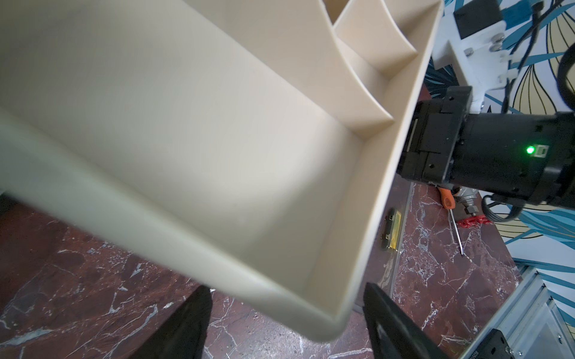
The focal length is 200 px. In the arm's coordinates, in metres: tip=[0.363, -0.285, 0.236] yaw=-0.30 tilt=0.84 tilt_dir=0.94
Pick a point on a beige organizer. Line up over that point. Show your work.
Beige organizer: pixel (204, 126)
Going straight down, the gripper lands at: (234, 261)
Error right in the picture ~ -0.044 m
Error up in the picture ~ 0.067 m
Picture right, in the arm's axes = (cos(yaw), sin(yaw)) = (cos(-0.30), sin(-0.30)) = (0.955, -0.296)
Picture up, in the arm's axes = (-sin(yaw), cos(yaw)) = (0.296, 0.955)
Move = error right * picture right + error up * picture up = -0.044 * (0.955, -0.296) + 0.067 * (0.296, 0.955) = (-0.022, 0.077) m
New position = tip + move = (0.363, -0.285) + (-0.022, 0.077) = (0.341, -0.208) m
Length of the move = sqrt((-0.022)**2 + 0.077**2) = 0.080 m
Lined up before the move (within 0.02 m)? 0.080 >= 0.02, so no
